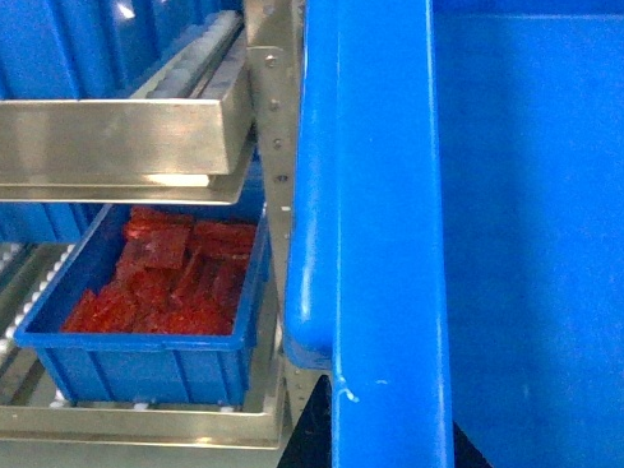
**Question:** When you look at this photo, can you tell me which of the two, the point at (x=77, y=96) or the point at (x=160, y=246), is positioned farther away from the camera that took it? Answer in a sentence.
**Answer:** The point at (x=160, y=246) is more distant.

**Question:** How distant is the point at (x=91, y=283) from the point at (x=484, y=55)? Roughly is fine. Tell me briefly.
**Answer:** Just about 840 millimeters.

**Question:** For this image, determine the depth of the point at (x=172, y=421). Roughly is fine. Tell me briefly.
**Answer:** Somewhere near 877 millimeters.

